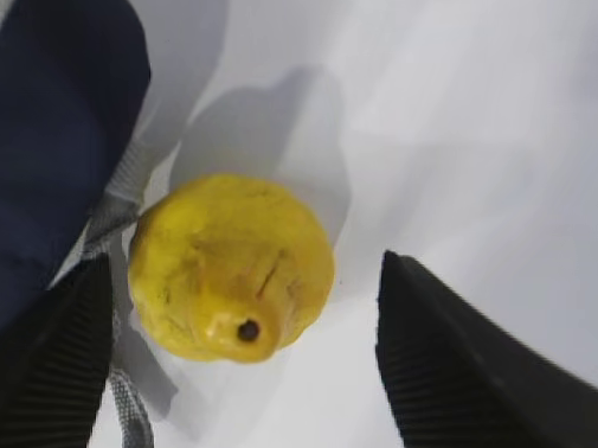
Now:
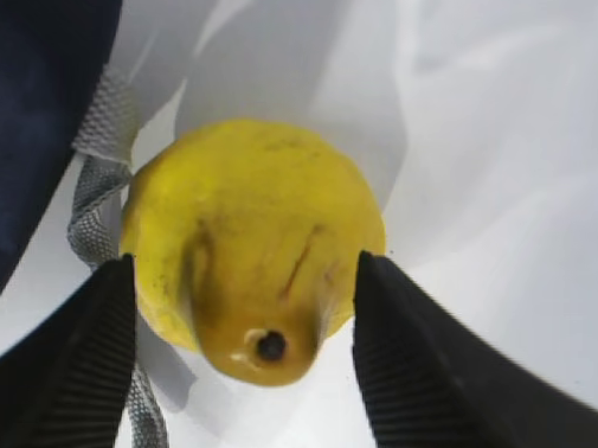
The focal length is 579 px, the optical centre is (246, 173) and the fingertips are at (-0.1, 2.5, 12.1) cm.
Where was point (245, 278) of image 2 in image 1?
[229, 284]
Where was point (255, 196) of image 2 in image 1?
[236, 229]
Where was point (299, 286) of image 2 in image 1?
[268, 292]
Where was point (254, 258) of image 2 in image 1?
[235, 271]
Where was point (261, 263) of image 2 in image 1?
[241, 274]
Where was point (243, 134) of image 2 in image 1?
[227, 184]
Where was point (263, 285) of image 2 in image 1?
[242, 289]
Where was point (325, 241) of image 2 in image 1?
[287, 263]
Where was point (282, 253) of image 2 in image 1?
[256, 269]
